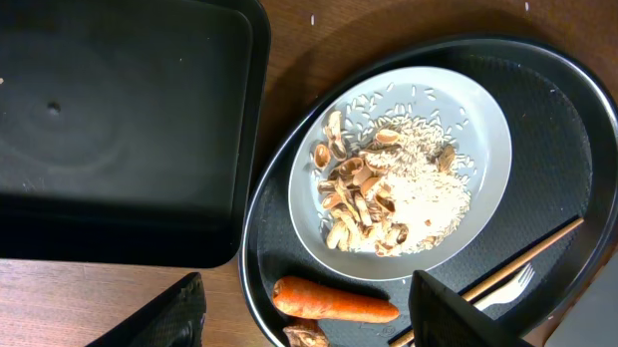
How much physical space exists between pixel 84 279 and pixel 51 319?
53mm

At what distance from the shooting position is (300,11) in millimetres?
218

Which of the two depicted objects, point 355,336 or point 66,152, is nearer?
point 66,152

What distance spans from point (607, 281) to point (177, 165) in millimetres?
472

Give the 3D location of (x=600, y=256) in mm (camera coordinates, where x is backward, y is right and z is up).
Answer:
(-362, 331, -94)

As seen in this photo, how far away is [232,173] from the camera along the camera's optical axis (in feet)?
0.830

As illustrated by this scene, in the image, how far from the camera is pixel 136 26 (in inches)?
8.10

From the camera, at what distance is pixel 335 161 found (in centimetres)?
25.0

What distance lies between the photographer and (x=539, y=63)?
24.9 centimetres

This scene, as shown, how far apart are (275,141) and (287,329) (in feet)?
0.589

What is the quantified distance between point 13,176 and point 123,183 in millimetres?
72

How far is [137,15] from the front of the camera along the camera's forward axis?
204mm

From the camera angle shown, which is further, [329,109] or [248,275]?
[248,275]

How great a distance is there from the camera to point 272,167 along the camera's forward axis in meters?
0.233

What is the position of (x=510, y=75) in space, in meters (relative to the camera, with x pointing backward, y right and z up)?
(-0.257, 0.162, 0.079)

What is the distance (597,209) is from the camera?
317 mm

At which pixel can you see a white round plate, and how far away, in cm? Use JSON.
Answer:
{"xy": [493, 120], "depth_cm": 25.5}

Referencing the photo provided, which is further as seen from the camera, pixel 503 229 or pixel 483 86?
pixel 503 229
